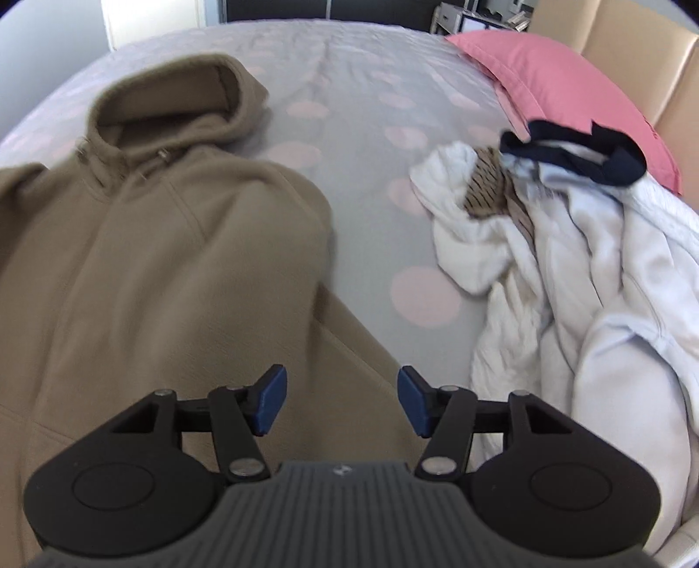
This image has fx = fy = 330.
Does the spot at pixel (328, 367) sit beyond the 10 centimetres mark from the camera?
yes
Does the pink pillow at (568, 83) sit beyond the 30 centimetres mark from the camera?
yes
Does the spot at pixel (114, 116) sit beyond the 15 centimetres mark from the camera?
yes
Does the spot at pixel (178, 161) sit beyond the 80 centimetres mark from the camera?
no
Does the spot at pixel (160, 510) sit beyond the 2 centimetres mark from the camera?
yes
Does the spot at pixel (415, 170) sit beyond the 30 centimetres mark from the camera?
yes
